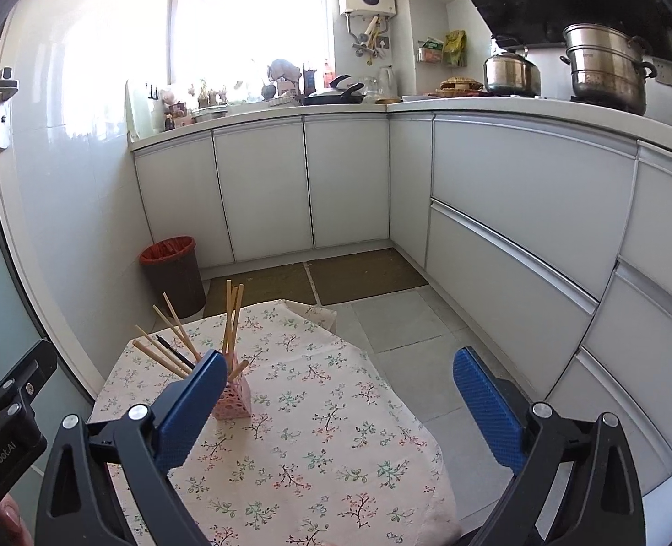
Would you say point (254, 135) or the holder at (235, 400) is farther from the camera? point (254, 135)
Looking at this photo, is point (335, 165) or point (205, 499) farther from where the picture was taken? point (335, 165)
how far is the holder at (235, 400) from the chopsticks at (232, 315) in real life 14.3 centimeters
Check if point (386, 235) is closer to camera than the chopsticks at (232, 315). Yes or no? no
Compute the depth of point (274, 233) in camera coordinates. 134.2 centimeters
